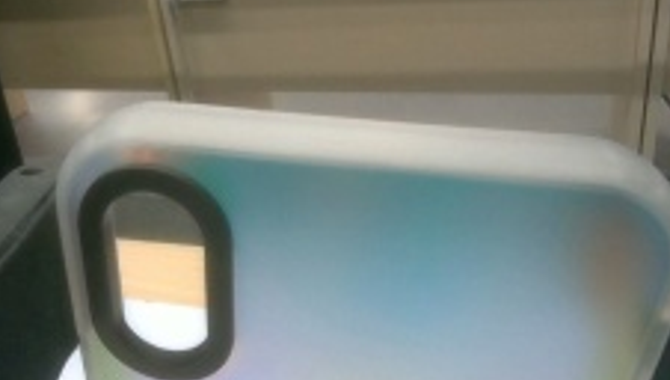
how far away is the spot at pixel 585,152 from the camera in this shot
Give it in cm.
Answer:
6.9 centimeters
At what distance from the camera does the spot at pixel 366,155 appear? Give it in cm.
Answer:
6.7 centimeters
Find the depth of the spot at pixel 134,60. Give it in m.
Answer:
1.773 meters
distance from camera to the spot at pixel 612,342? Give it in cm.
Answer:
7.6 centimeters
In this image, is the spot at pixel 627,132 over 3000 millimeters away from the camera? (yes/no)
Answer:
no
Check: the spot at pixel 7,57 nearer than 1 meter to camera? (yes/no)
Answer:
no
